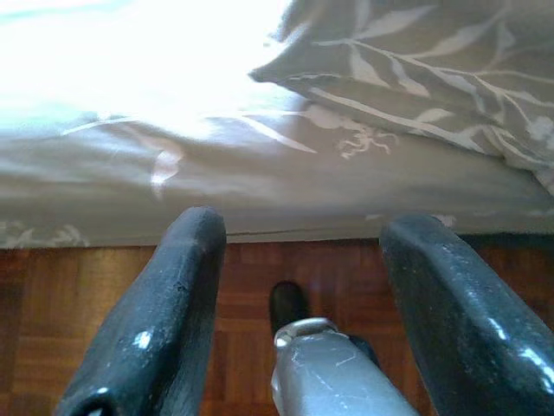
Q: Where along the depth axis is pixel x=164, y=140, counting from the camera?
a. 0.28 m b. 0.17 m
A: a
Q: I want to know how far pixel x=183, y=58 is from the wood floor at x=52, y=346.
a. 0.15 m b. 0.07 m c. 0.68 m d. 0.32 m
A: c
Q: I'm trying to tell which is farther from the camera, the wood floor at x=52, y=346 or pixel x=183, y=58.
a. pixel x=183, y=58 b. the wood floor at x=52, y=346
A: b
